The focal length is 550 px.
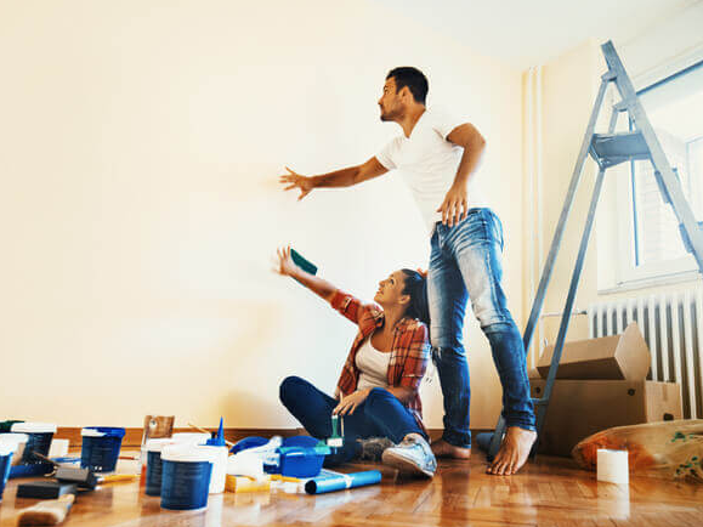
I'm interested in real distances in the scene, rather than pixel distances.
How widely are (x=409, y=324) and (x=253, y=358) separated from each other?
67 centimetres

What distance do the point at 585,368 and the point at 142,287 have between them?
1.90 meters

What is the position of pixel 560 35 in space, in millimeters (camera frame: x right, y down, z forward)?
(1244, -1362, 3382)

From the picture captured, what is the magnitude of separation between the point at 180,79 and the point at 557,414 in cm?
220

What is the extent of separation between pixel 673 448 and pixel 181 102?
2202 mm

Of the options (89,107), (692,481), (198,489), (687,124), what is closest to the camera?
(198,489)

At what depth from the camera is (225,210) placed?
232 centimetres

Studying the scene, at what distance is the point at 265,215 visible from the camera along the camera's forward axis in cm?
242

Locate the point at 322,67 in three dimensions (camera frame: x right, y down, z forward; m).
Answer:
(-0.15, -0.97, 2.73)

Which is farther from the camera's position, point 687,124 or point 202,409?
point 687,124

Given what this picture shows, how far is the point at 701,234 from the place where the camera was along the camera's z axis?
2009 millimetres

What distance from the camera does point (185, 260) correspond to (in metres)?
2.19

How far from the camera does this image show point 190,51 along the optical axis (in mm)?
2346

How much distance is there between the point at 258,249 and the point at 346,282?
479mm

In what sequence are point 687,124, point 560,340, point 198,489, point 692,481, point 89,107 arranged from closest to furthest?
point 198,489 < point 692,481 < point 89,107 < point 560,340 < point 687,124

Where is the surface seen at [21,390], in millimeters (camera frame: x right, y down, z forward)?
(-1117, 429, 1803)

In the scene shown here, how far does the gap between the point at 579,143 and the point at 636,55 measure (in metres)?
0.59

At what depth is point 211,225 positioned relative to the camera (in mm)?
2278

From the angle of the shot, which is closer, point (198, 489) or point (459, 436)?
point (198, 489)

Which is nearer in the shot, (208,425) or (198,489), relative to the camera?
(198,489)

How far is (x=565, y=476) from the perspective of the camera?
1.77 meters

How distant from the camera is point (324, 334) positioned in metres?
2.52

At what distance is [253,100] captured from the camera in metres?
2.48
